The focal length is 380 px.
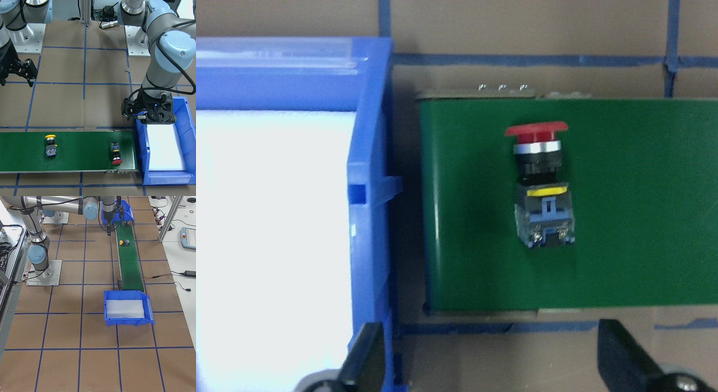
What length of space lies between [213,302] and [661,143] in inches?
14.88

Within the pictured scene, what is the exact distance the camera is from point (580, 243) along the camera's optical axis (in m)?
0.282

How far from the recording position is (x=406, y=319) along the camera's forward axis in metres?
0.354

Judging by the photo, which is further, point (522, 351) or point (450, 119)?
point (522, 351)

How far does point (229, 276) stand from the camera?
0.315 m

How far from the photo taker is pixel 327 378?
0.369 ft

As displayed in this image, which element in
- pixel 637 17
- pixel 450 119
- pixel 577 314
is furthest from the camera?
pixel 577 314

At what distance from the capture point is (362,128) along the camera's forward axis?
0.673ft

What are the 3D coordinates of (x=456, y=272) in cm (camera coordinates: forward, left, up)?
(28.1, 0.5, -5.6)

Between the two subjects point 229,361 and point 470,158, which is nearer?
point 470,158

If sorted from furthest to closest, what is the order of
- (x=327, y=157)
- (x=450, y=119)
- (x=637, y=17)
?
(x=637, y=17), (x=327, y=157), (x=450, y=119)

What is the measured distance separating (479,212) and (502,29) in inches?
6.38

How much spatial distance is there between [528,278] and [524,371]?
0.441 ft

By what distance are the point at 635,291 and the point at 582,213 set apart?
7.2 centimetres

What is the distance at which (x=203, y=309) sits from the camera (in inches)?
12.41

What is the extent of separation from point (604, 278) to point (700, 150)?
0.118 m

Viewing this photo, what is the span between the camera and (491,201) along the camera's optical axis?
0.277 meters

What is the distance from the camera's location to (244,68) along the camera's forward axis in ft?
0.830

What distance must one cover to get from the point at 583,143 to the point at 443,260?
13.3 cm

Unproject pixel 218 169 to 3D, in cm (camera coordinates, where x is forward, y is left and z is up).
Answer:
(30.5, 19.8, 2.2)

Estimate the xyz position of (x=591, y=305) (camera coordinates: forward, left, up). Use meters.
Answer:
(0.286, -0.096, -0.083)

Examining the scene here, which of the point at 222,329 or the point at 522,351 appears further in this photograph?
the point at 522,351

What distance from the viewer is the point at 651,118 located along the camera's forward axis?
27.5 cm
